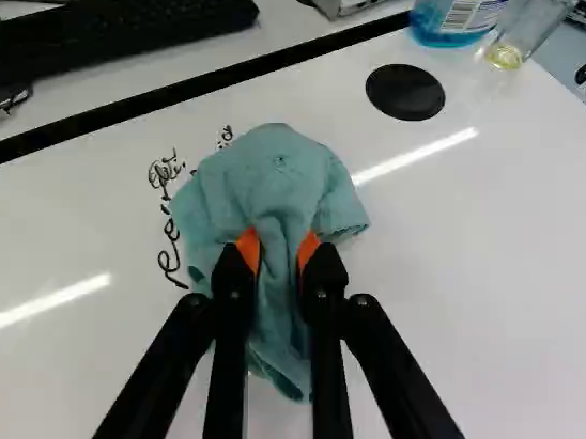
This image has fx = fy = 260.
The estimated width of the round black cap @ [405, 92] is 4 inches.
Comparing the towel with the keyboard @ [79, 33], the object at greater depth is the keyboard.
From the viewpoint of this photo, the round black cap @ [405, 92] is 12 inches away.
